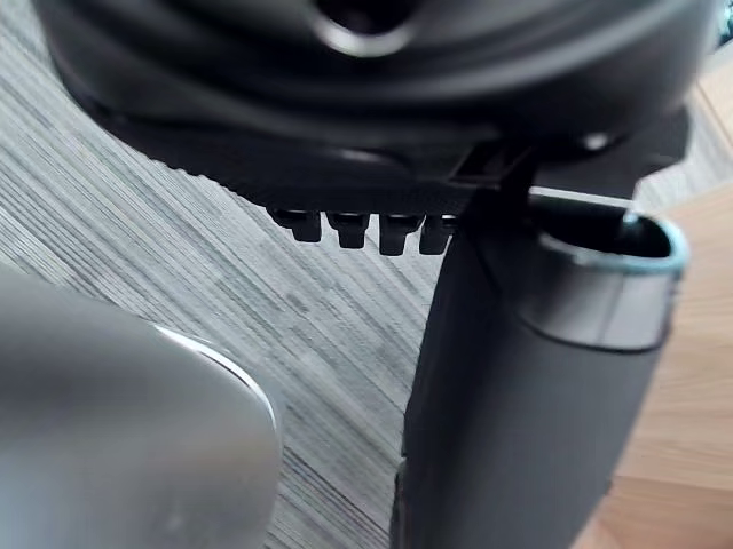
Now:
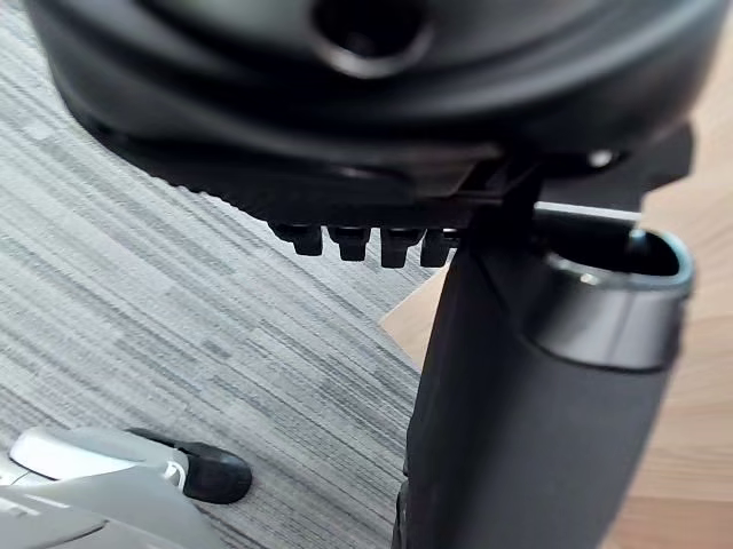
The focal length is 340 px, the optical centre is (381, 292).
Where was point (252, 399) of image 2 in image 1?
[323, 352]
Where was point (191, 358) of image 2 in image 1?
[277, 307]
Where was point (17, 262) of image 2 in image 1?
[132, 192]
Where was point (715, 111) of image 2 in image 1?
out of view
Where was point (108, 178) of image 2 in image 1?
hidden
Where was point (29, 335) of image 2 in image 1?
[142, 262]
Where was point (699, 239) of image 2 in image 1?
out of view
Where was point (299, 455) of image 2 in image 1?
[354, 405]
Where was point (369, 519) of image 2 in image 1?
hidden
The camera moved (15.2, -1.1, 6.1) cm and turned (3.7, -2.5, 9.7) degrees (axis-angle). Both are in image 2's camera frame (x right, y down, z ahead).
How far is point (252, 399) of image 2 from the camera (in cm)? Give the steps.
In image 1: (323, 352)
Lens distortion: small
With the camera's turn undone = (323, 352) rotated by (-3.7, 2.5, -9.7) degrees = (350, 382)
Shift in x = 350 - 252 = 98 px
Pixels from centre = 350 - 381 = -31 px
Depth = (focal length * move right - pixels from centre * move ahead) / shift = (340 * 15.2 - (-31) * 6.1) / 98 = (5168 - (-189.1)) / 98 = 5357.1 / 98 = 54.7 cm
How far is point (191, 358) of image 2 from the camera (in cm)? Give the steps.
In image 1: (277, 307)
Lens distortion: small
With the camera's turn undone = (277, 307) rotated by (-3.7, 2.5, -9.7) degrees = (298, 345)
Shift in x = 298 - 191 = 107 px
Pixels from centre = 298 - 381 = -83 px
Depth = (focal length * move right - pixels from centre * move ahead) / shift = (340 * 15.2 - (-83) * 6.1) / 107 = (5168 - (-506.3)) / 107 = 5674.3 / 107 = 53.0 cm
